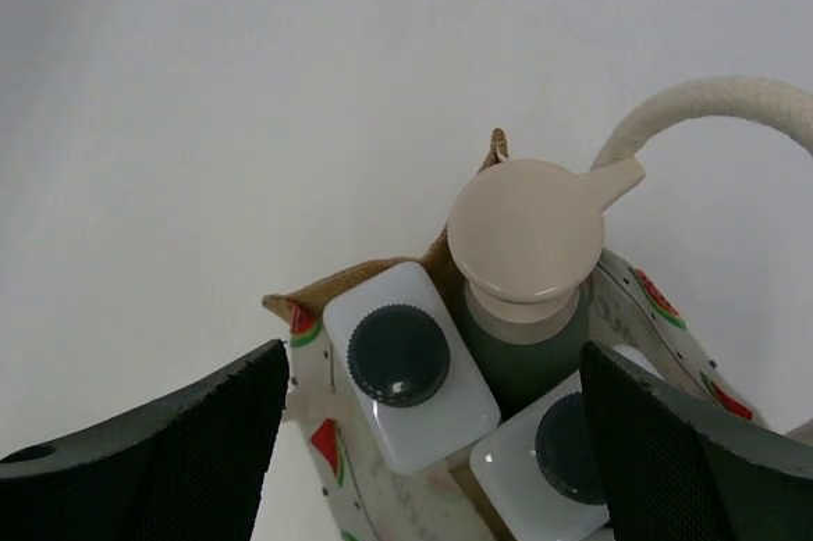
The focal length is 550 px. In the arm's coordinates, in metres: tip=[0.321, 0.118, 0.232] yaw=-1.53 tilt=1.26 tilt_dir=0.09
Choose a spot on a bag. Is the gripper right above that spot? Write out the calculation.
Bag: at (425, 537)
Going straight down, the gripper lands at: (452, 388)
Error right in the picture ≈ -0.021 m
Error up in the picture ≈ -0.055 m
Picture right, in the arm's axes = (cos(yaw), sin(yaw)) = (cos(-1.53), sin(-1.53)) = (0.041, -0.999)
Picture up, in the arm's axes = (-sin(yaw), cos(yaw)) = (0.999, 0.041)
Move = error right × picture right + error up × picture up = -0.021 × (0.041, -0.999) + (-0.055) × (0.999, 0.041) = (-0.056, 0.019) m
New position = tip + move = (0.321, 0.118) + (-0.056, 0.019) = (0.265, 0.137) m
Distance to move = √((-0.056)² + 0.019²) = 0.059 m
Lined up (within 0.02 m)? 0.059 ≥ 0.02, so no
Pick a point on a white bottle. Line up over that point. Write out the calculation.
White bottle: at (428, 405)
Going straight down, the gripper lands at: (452, 388)
Error right in the picture ≈ -0.009 m
Error up in the picture ≈ -0.007 m
Picture right, in the arm's axes = (cos(yaw), sin(yaw)) = (cos(-1.53), sin(-1.53)) = (0.041, -0.999)
Picture up, in the arm's axes = (-sin(yaw), cos(yaw)) = (0.999, 0.041)
Move = error right × picture right + error up × picture up = -0.009 × (0.041, -0.999) + (-0.007) × (0.999, 0.041) = (-0.007, 0.009) m
New position = tip + move = (0.321, 0.118) + (-0.007, 0.009) = (0.314, 0.127) m
Distance to move = √((-0.007)² + 0.009²) = 0.011 m
Lined up already (within 0.02 m)? 0.011 < 0.02, so yes
